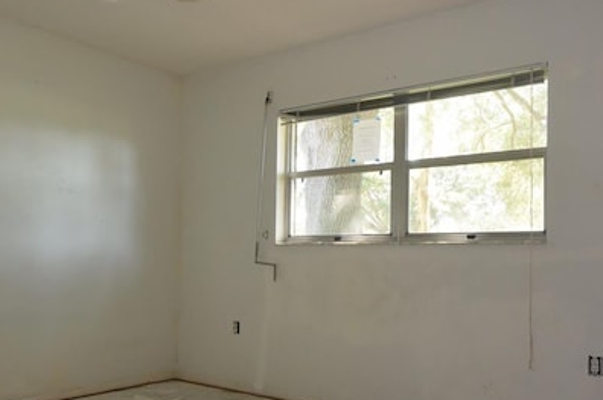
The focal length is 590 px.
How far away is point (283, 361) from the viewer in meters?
4.04

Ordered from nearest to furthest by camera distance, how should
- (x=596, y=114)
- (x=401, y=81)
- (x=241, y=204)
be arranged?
1. (x=596, y=114)
2. (x=401, y=81)
3. (x=241, y=204)

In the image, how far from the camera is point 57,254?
4.00 meters

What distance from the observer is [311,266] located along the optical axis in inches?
157

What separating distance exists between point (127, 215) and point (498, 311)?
2.76 metres

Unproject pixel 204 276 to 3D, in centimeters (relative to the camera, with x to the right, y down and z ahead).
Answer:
(-75, 60, 461)

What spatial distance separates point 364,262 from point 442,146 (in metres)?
0.86

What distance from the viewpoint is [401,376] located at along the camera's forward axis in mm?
3481

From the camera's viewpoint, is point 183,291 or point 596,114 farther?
point 183,291

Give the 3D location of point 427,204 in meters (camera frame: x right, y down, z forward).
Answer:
(0.76, 0.03, 3.57)

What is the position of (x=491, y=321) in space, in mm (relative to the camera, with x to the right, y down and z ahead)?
(1036, 666, 3188)

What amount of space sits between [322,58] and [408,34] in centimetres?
66

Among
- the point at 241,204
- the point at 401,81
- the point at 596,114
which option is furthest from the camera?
the point at 241,204

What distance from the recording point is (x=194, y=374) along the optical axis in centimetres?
458

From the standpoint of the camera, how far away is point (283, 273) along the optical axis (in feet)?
13.5

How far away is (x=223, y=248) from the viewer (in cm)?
451

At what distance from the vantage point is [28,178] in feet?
12.7

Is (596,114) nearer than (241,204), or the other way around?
(596,114)

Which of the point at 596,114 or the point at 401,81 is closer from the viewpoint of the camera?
the point at 596,114

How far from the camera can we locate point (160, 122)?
188 inches

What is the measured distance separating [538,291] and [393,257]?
34.4 inches

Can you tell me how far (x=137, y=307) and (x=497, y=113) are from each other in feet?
9.58

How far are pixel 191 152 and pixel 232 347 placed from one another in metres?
1.59
